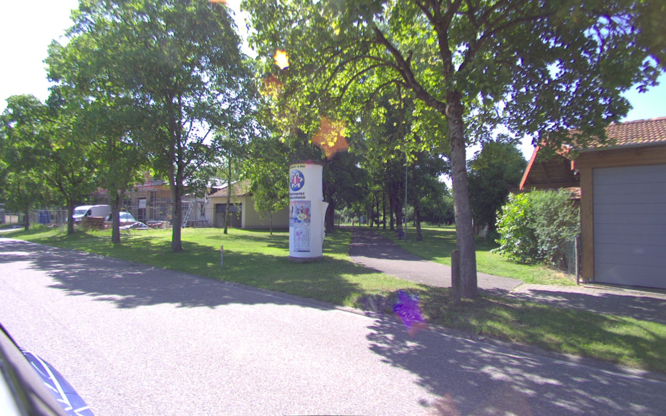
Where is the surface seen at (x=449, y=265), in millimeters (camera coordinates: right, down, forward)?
(3992, 1868, 11325)

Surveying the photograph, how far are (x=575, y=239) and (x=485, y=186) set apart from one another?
1260 centimetres

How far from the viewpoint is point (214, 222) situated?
37318mm

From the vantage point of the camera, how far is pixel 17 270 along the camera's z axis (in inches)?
387

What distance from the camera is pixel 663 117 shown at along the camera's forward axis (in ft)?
30.8

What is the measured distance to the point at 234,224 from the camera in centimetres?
3966

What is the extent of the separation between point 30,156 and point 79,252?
8.41m

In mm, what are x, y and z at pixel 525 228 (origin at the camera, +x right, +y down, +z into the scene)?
(6439, 693, 11255)

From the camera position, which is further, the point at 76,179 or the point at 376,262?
the point at 76,179

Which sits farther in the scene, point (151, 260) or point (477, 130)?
point (151, 260)

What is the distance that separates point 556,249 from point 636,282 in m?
2.74

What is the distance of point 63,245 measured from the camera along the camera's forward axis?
20019 millimetres

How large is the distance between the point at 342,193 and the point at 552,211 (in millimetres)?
16008

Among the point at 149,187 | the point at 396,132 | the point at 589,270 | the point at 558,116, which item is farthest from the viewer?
the point at 149,187

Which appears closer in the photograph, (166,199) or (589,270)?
(589,270)

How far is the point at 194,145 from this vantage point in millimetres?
13525

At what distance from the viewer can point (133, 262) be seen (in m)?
12.3

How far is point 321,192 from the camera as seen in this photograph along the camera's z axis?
38.9ft

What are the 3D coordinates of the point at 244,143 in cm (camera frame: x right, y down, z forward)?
(-321, -239, 1338)

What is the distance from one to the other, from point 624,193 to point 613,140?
1.24m

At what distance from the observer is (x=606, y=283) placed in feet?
26.5

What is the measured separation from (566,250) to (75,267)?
48.0 feet

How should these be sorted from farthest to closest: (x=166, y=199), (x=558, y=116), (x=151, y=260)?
(x=166, y=199) > (x=151, y=260) > (x=558, y=116)
